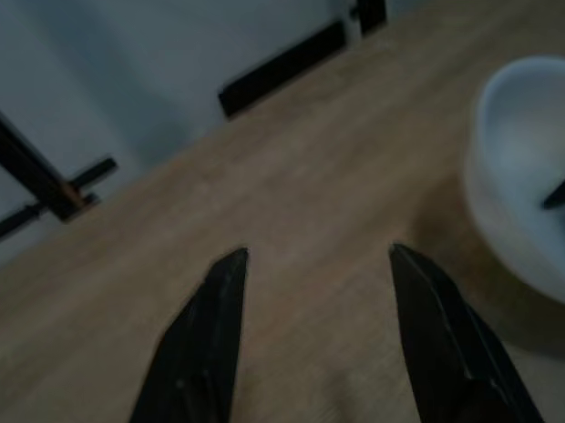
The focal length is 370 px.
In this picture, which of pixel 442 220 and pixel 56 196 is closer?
pixel 442 220

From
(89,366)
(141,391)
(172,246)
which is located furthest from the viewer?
(172,246)

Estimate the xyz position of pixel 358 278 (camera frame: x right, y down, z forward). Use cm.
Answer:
(5.1, 4.5, 24.9)

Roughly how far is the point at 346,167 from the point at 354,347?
163 millimetres

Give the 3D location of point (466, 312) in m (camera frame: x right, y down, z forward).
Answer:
(0.038, 0.021, 0.076)

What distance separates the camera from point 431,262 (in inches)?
3.65

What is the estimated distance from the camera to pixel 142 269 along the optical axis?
308mm

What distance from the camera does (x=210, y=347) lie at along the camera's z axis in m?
0.070

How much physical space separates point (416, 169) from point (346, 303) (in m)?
0.134

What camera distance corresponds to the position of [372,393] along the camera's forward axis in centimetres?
19.9

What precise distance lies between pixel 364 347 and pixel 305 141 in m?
0.217

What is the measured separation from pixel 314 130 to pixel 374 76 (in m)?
0.108

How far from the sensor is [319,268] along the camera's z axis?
26.3 cm

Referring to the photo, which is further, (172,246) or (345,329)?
(172,246)

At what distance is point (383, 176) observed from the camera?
30.9 centimetres

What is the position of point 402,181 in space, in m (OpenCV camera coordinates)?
(0.097, -0.025, 0.300)

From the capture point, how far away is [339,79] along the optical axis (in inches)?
17.09

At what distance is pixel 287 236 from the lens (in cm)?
29.2

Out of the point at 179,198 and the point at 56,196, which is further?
the point at 56,196

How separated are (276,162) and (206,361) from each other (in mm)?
303

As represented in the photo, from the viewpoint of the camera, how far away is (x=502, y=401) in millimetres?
62

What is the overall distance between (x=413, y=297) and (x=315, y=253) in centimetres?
18.4

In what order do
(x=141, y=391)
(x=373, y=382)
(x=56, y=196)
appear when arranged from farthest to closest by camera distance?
(x=56, y=196) > (x=373, y=382) > (x=141, y=391)
